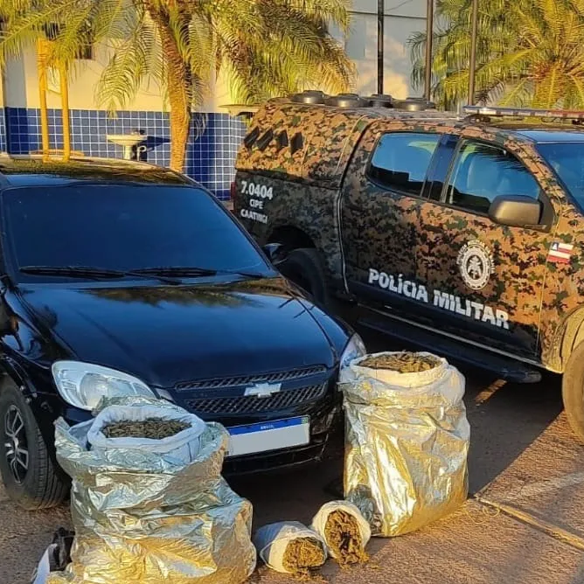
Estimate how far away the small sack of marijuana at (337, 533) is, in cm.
394.7
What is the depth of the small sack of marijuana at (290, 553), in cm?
378.1
